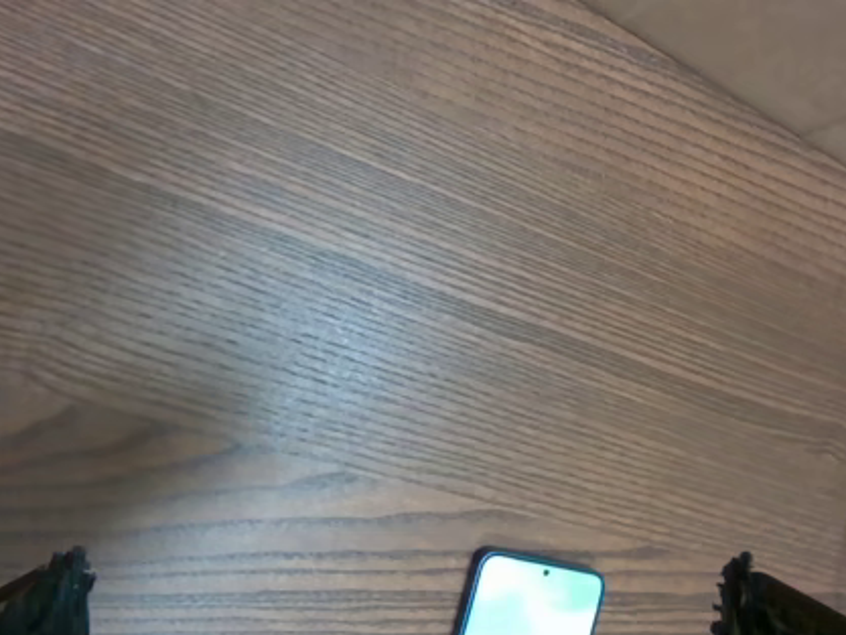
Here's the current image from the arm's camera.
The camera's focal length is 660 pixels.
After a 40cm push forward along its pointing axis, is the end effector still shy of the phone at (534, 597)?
no
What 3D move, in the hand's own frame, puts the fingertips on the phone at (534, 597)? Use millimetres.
It's 61mm to the right, 173mm down and 171mm forward.
